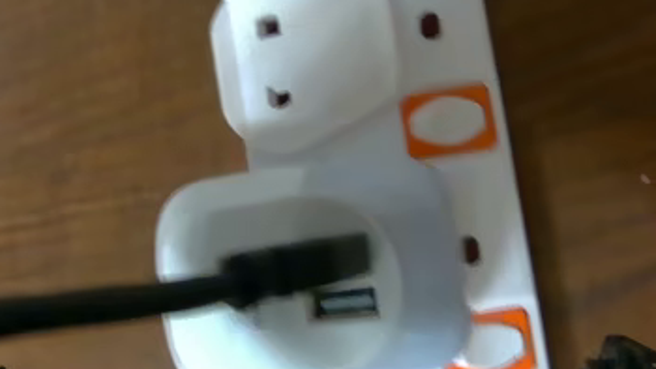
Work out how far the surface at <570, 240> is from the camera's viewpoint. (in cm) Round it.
17 cm
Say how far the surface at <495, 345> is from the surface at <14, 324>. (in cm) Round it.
12 cm
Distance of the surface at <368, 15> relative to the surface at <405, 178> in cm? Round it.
5 cm
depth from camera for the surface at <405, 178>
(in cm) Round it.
13 cm
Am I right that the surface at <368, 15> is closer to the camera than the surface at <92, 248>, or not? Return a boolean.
true
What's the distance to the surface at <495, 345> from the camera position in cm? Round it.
15 cm
